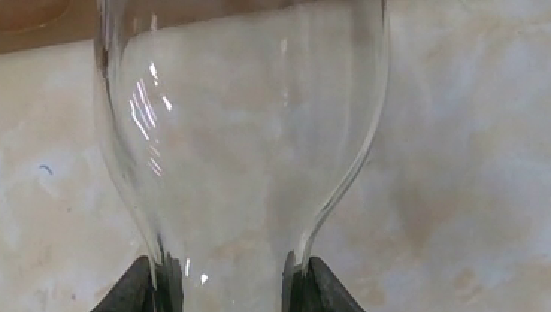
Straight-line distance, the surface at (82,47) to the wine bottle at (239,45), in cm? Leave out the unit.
14.0
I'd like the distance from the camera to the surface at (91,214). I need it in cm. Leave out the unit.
23.5
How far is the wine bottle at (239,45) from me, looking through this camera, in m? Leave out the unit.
0.123
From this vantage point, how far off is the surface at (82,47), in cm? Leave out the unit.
24.5
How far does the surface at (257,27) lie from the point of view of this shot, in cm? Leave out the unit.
12.4
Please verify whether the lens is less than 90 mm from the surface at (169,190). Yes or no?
No
